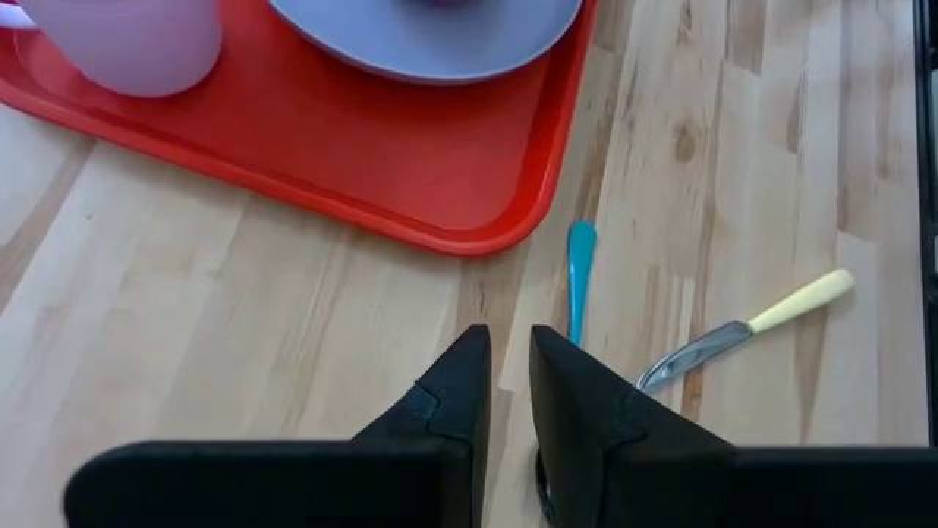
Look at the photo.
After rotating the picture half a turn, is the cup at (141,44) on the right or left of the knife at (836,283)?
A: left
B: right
B
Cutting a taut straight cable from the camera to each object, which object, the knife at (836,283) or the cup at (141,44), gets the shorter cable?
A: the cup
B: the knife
A
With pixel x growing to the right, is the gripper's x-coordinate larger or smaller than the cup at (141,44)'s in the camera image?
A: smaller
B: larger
B
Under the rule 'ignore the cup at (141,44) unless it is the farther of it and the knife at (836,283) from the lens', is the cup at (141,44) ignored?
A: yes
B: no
A
